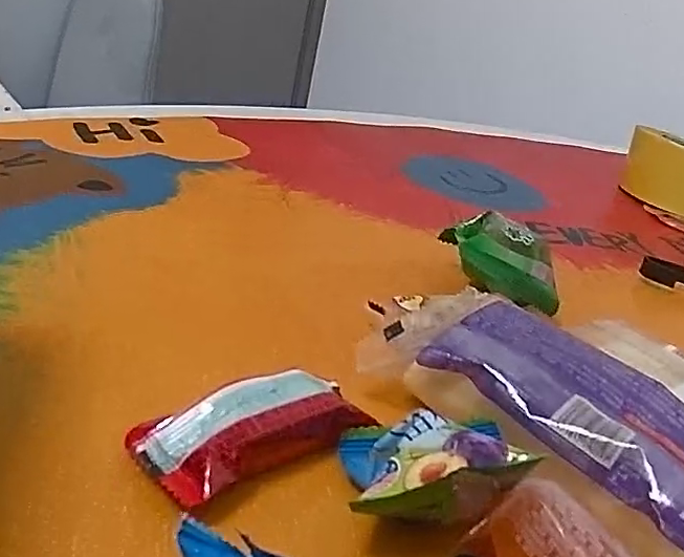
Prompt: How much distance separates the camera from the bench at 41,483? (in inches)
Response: Roughly 7.6 inches.

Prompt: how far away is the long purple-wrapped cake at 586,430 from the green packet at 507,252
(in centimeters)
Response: approx 12.2 centimeters

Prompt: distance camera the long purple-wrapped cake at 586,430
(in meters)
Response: Approximately 0.214 meters.

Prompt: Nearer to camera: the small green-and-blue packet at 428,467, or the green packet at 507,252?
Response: The nearer one is the small green-and-blue packet.

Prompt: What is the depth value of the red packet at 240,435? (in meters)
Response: The camera is 0.203 meters from the red packet at 240,435.

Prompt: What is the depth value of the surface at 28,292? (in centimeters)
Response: 27.8 centimeters from the camera.

